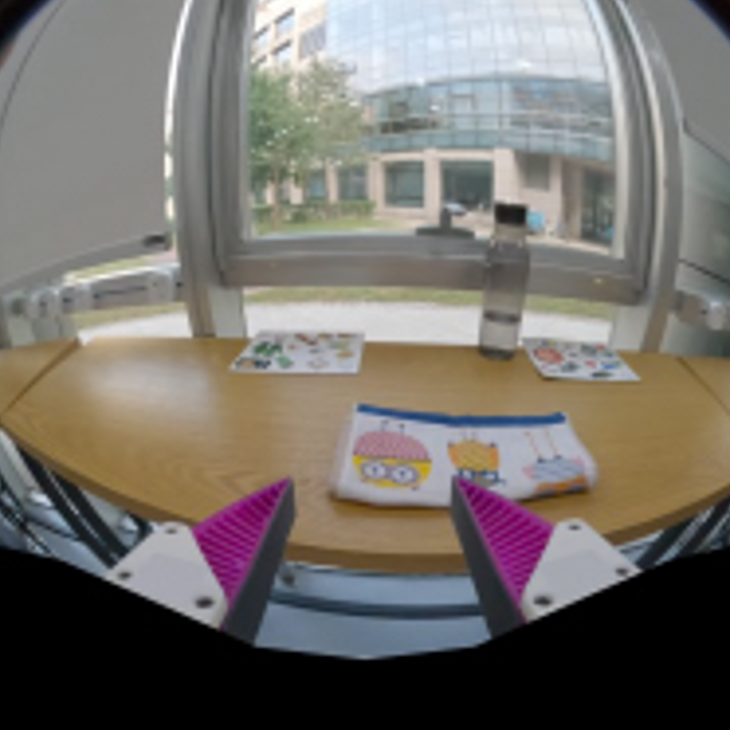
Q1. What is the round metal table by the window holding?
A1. The table is wooden, not metal; it holds a pouch, a bottle and two printed sheets.

Q2. depth from camera for the bottle at (504, 288)
A rough figure will do. Tell me briefly.
A2. 49 centimetres, roughly.

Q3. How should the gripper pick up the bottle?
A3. Grip it gently around the body and keep it upright so it doesn't tip or spill.

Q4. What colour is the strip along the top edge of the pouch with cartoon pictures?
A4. Blue

